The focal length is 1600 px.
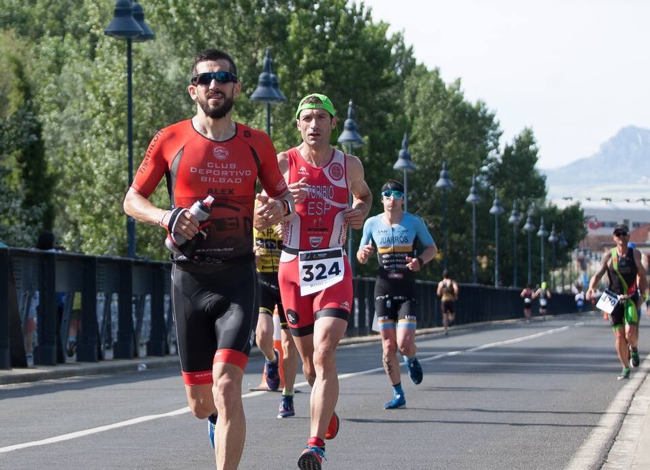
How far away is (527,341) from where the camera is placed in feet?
127

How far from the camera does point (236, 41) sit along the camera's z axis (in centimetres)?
7254

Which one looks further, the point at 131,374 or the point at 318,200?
the point at 131,374

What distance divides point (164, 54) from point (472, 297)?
18.2m

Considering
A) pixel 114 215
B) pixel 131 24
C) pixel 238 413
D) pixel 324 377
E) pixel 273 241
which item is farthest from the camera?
pixel 114 215

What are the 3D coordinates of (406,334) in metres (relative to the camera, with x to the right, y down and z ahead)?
(0.74, 0.90, 14.51)

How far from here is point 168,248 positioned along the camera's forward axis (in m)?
7.18

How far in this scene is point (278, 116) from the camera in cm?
6891

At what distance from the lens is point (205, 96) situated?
729 cm

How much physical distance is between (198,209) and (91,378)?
42.8ft

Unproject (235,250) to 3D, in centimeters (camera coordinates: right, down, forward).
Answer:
(-40, 7, 720)

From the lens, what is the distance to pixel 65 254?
2105cm

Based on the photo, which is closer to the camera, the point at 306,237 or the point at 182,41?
the point at 306,237

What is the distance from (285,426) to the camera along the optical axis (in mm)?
11974

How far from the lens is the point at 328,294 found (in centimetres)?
954

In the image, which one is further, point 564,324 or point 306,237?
point 564,324

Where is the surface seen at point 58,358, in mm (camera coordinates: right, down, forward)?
(-3522, 1633, 21284)

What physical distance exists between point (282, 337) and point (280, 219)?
18.9 feet

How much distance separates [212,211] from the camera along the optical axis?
7232 mm

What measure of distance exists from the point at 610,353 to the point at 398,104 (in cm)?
4748

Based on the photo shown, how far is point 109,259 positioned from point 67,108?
55374 millimetres

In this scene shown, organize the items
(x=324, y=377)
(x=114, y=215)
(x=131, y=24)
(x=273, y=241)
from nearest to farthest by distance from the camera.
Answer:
(x=324, y=377)
(x=273, y=241)
(x=131, y=24)
(x=114, y=215)

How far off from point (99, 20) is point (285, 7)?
10.8 meters
